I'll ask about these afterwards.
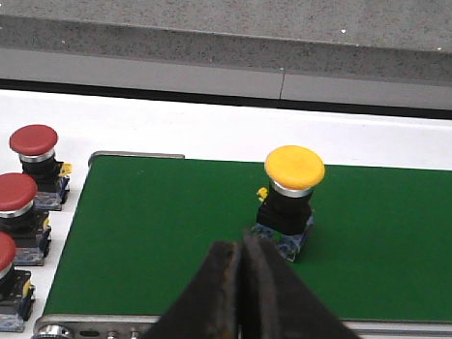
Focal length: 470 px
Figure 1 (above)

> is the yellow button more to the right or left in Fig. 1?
Right.
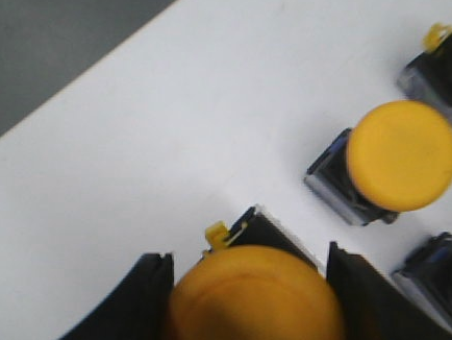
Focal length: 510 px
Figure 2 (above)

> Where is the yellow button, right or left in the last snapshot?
Right.
